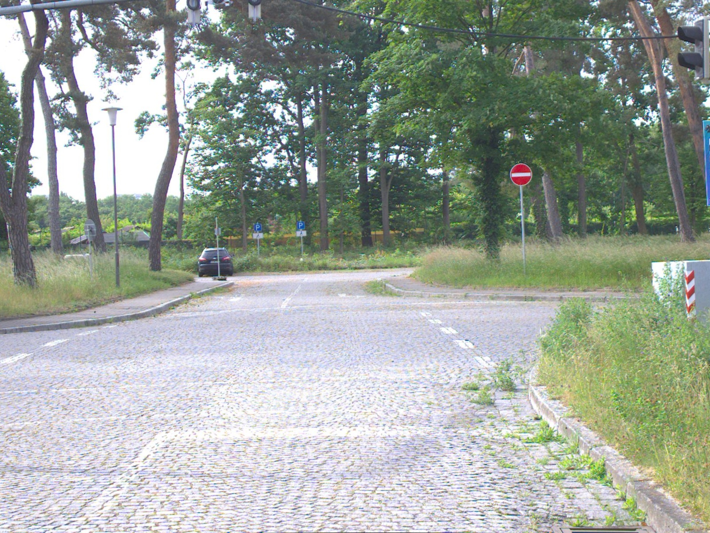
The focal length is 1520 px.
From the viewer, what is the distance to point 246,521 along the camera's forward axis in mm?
8332

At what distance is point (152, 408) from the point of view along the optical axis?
1404 centimetres

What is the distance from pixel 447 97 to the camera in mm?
45846

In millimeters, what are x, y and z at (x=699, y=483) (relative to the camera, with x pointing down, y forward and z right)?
(1210, 8521, 1932)

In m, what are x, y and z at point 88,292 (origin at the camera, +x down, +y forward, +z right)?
(0.63, 38.37, -6.73)

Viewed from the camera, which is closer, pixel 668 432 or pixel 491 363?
pixel 668 432

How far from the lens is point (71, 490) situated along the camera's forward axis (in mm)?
9446

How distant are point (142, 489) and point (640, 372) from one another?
4.41m

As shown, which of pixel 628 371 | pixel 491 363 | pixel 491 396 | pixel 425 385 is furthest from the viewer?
pixel 491 363

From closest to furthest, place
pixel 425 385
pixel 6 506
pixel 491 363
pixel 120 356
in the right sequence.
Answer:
pixel 6 506, pixel 425 385, pixel 491 363, pixel 120 356

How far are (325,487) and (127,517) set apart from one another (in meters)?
1.44

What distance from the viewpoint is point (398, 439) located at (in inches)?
456

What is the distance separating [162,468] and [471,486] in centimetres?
213

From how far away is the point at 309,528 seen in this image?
26.3 feet

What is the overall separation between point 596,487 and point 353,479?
1.52 m

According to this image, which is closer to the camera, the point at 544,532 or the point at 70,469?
the point at 544,532

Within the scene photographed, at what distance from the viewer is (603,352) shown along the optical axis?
43.3 ft

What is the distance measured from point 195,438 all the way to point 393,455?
1827 mm

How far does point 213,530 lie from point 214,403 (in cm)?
634

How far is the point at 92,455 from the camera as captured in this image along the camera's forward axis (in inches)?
433

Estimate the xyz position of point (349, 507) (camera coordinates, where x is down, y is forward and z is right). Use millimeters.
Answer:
(1356, 8611, -34)

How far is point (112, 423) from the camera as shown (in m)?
13.1

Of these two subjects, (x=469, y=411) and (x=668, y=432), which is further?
(x=469, y=411)
